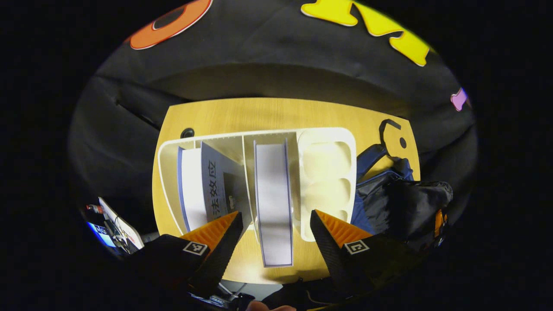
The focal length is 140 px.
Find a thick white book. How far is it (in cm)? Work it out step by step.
Location: (273, 198)
Endpoints: (256, 204), (291, 202)
Span in pixels = √((291 - 256)² + (204 - 202)²) = 35 px
Real span ≈ 3.3 cm
Distance = focal length · real span / span in pixels = 140 · 3.3 / 35 = 13.2 cm
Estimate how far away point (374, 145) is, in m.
0.40
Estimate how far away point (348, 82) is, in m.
0.29
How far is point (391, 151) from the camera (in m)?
0.40
